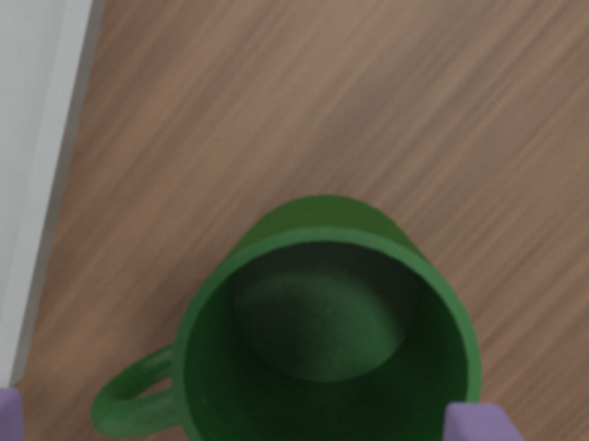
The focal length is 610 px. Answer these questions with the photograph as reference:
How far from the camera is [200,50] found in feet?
0.707

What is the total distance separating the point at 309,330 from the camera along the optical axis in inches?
8.73

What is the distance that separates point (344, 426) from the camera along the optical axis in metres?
0.187

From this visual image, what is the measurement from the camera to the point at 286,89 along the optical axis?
21.6 centimetres

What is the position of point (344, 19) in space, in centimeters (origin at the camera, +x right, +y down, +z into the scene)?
(1.7, -6.7, 21.2)

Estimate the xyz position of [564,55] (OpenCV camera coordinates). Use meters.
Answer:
(0.090, -0.055, 0.210)

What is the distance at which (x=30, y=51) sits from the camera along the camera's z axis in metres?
0.215

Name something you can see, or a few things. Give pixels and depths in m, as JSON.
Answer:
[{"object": "mug", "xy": [310, 365], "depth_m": 0.223}]

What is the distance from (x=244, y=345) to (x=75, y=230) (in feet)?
0.247

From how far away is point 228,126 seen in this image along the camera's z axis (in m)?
0.218

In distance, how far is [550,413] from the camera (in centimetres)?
22.5

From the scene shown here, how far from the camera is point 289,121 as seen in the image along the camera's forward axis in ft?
0.712

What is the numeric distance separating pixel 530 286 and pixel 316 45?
0.114 meters
